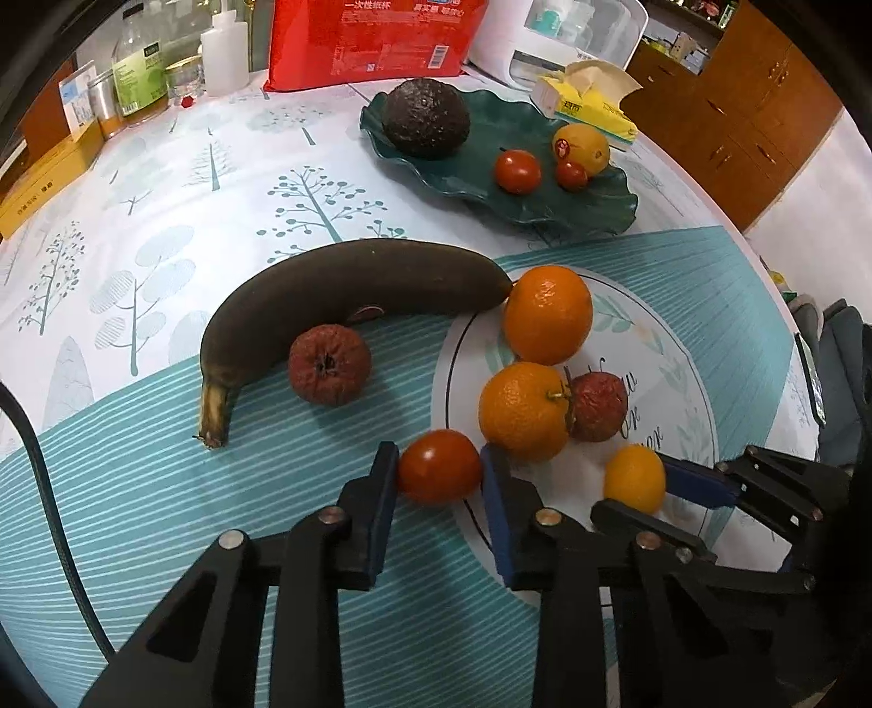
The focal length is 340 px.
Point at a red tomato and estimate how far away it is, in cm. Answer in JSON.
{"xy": [440, 468], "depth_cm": 10.6}
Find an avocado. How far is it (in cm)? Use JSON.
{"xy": [425, 116], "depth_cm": 17.2}
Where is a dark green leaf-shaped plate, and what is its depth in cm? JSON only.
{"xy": [501, 123], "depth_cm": 26.9}
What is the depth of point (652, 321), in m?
0.197
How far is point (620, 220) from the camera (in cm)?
20.6
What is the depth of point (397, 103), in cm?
16.8
